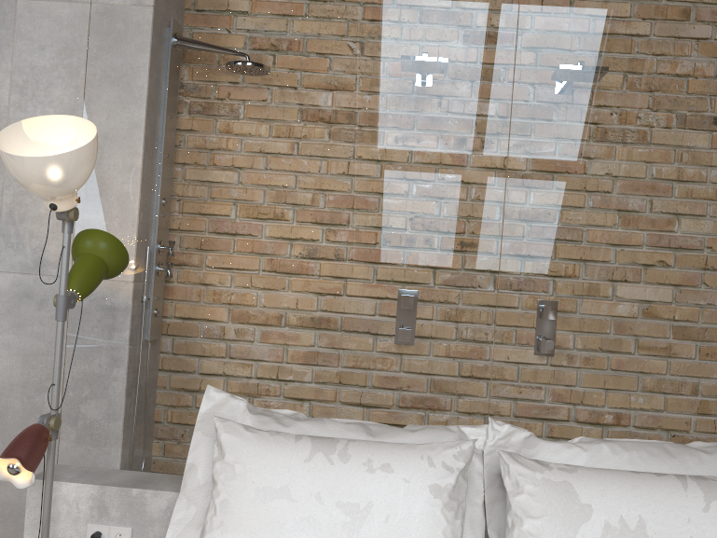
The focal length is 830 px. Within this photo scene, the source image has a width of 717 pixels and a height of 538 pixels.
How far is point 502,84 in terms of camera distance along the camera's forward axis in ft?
8.76

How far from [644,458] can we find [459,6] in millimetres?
1508

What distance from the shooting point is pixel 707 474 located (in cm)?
228

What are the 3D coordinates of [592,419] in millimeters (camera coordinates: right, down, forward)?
(749, 480, 2635)

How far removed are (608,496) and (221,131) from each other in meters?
1.63

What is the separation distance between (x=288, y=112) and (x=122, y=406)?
1116mm

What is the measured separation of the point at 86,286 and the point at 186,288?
1.19 feet

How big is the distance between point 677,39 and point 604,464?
1362 millimetres

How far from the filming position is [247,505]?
209 cm

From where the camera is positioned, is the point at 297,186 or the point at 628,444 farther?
the point at 297,186

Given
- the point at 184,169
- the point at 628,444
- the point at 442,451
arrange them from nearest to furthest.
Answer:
the point at 442,451 < the point at 628,444 < the point at 184,169

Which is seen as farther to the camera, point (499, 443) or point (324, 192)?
point (324, 192)

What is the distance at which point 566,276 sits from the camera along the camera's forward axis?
2647 millimetres

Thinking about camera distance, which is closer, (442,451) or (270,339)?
(442,451)

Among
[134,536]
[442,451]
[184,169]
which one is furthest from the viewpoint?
[184,169]

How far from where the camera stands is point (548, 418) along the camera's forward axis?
104 inches

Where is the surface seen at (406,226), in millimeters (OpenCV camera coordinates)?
(157, -139, 2683)

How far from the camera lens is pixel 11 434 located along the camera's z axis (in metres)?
3.41

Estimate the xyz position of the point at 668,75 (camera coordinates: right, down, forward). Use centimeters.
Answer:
(99, -61, 264)

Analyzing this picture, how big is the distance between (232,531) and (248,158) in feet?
3.98

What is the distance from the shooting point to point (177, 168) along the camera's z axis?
274 cm

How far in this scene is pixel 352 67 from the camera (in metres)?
2.70

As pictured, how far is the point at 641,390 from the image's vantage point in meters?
2.63
